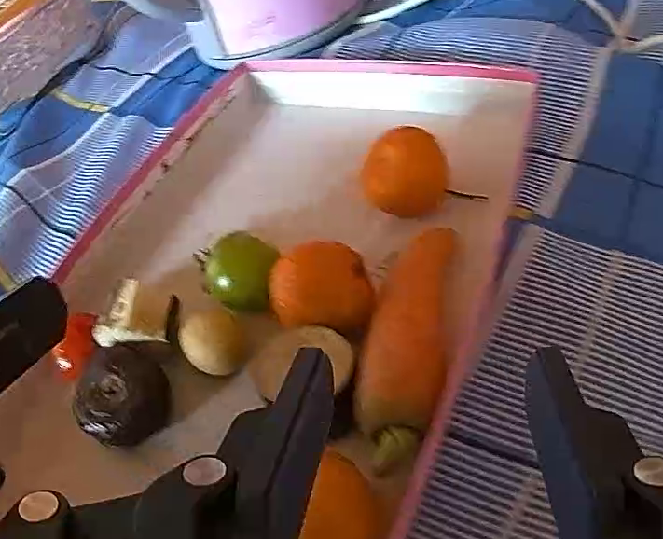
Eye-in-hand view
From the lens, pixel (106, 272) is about 27.4 centimetres away.
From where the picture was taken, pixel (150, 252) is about 28.6 centimetres away.
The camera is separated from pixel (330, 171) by 29.5 centimetres.
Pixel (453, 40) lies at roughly 33.6 centimetres from the camera.
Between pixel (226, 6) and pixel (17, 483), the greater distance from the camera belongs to pixel (226, 6).
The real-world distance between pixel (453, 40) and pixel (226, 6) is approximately 15.9 centimetres.
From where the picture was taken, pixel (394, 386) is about 17.4 centimetres away.
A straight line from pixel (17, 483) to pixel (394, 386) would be 17.2 centimetres long.
